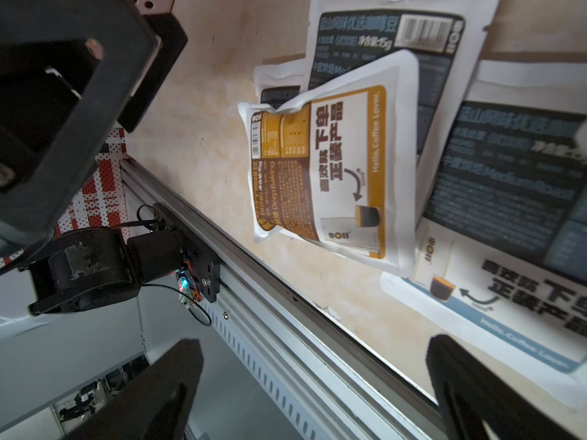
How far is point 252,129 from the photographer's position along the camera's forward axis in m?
0.17

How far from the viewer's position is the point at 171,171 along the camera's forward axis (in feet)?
1.25

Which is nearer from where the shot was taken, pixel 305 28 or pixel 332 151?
pixel 332 151

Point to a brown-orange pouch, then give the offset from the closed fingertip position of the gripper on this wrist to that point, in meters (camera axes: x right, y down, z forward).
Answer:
(337, 171), offset (0.017, -0.074, 0.036)

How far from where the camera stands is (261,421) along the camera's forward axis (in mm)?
330

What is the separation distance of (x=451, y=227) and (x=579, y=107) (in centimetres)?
6.2

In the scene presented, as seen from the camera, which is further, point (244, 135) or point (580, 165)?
point (244, 135)

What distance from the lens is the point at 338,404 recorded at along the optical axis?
0.725 ft

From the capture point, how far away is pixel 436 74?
106 mm

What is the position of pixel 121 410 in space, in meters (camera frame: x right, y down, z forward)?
(-0.045, 0.047, 0.069)

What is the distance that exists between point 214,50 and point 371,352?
29.4 cm

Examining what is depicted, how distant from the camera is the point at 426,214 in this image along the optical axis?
126 millimetres

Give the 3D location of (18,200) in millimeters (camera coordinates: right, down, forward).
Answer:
(-95, -6, 93)

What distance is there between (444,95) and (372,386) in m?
0.19

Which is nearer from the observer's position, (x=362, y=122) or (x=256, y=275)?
(x=362, y=122)

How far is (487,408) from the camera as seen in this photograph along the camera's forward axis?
67mm

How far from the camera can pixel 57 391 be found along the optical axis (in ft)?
2.67

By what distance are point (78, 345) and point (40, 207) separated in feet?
2.93
